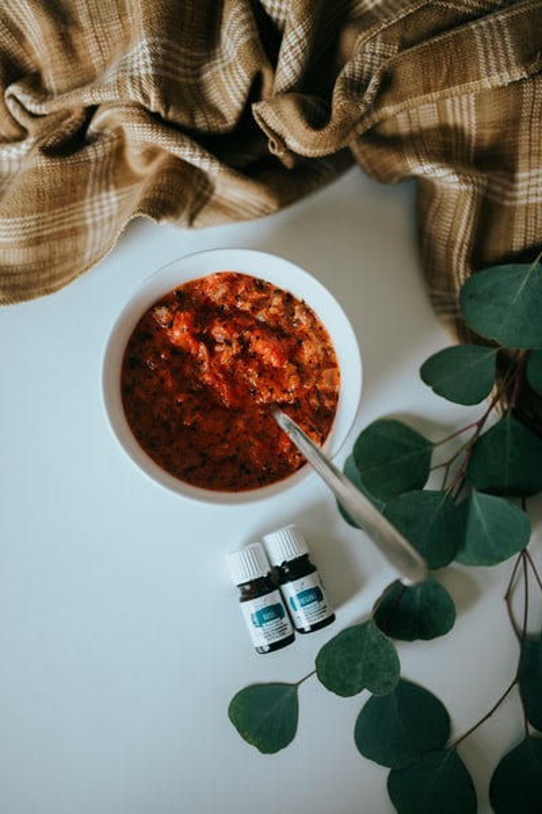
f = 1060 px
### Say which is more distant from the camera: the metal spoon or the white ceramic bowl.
the white ceramic bowl

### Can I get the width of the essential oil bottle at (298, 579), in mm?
approximately 22 mm

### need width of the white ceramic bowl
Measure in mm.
approximately 135 mm

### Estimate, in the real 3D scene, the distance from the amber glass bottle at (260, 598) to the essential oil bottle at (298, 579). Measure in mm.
approximately 23 mm

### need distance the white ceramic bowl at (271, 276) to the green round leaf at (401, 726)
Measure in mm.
approximately 264 mm

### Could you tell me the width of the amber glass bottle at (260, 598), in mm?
approximately 22 mm

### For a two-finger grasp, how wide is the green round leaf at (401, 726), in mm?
approximately 55 mm

